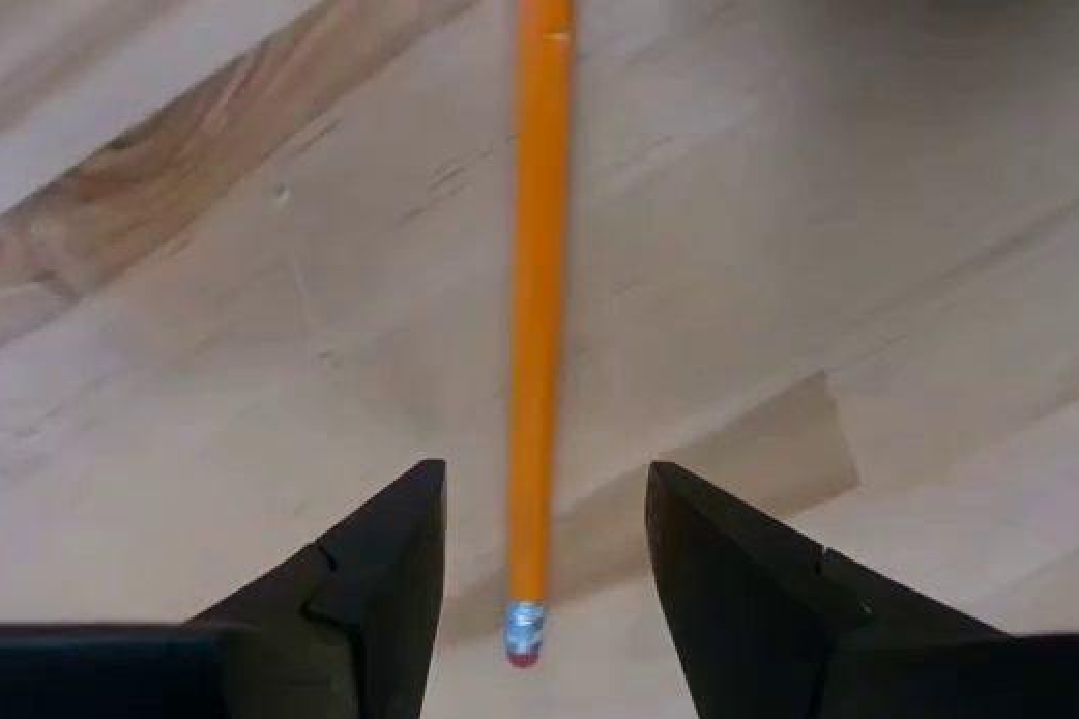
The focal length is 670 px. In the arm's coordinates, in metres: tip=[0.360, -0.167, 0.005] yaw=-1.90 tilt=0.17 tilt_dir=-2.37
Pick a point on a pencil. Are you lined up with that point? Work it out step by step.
Pencil: at (535, 311)
Going straight down, the gripper lands at: (539, 447)
Offset right in the image ≈ -0.002 m
Offset up in the image ≈ 0.027 m
Image right, in the arm's axes = (cos(yaw), sin(yaw)) = (cos(-1.90), sin(-1.90)) = (-0.323, -0.946)
Image up, in the arm's axes = (-sin(yaw), cos(yaw)) = (0.946, -0.323)
Move = offset right * image right + offset up * image up = -0.002 * (-0.323, -0.946) + 0.027 * (0.946, -0.323) = (0.026, -0.007) m
Target = tip + move = (0.360, -0.167) + (0.026, -0.007) = (0.386, -0.174) m
Length of the move = sqrt(0.026^2 + (-0.007)^2) = 0.027 m
Lined up (within 0.02 m)? 0.027 >= 0.02, so no
